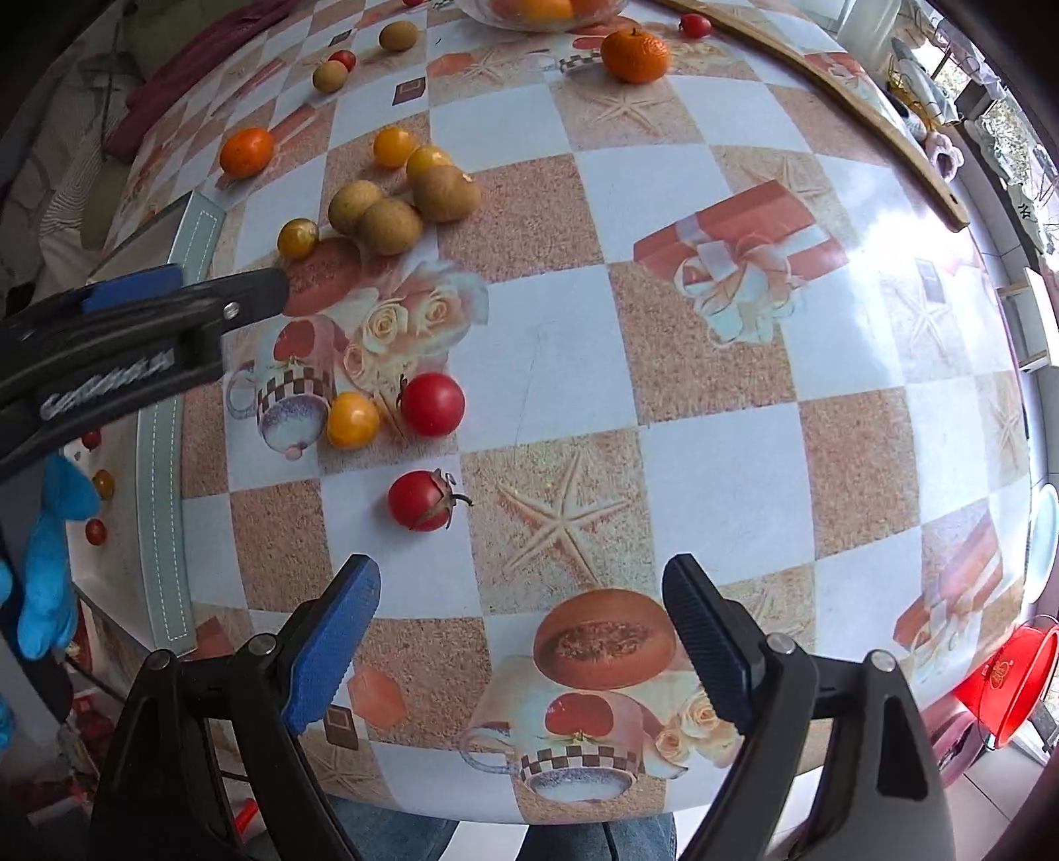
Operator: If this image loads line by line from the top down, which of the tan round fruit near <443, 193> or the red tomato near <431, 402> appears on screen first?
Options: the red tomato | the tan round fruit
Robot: the tan round fruit
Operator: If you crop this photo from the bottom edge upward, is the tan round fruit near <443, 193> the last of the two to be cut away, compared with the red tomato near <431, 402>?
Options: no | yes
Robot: yes
